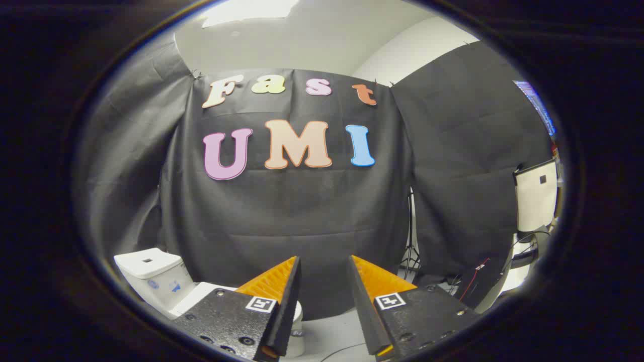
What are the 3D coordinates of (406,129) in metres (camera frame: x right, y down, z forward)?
(0.584, -0.459, 1.013)

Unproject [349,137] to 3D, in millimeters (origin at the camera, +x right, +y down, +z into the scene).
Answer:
(130, -309, 883)

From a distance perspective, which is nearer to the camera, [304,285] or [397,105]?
[304,285]

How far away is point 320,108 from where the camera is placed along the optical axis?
85.4cm

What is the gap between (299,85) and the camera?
0.827 meters

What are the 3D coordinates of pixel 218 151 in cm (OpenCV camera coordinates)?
(-55.3, -19.8, 67.8)

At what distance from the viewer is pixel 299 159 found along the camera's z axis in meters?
0.777

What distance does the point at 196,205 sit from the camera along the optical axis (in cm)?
59.7

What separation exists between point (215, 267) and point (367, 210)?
880mm

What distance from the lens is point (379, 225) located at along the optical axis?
854 mm

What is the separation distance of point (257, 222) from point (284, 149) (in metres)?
0.425

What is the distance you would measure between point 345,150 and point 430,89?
0.835 meters

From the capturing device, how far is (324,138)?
0.827m

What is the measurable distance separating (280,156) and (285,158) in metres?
0.026

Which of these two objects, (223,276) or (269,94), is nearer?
(223,276)

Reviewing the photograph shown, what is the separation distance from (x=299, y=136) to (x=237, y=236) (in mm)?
647

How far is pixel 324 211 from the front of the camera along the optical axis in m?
0.780

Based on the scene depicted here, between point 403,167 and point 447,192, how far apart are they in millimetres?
358

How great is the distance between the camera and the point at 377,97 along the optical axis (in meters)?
1.021

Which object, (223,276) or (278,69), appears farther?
(278,69)

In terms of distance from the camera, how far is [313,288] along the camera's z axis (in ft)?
2.245
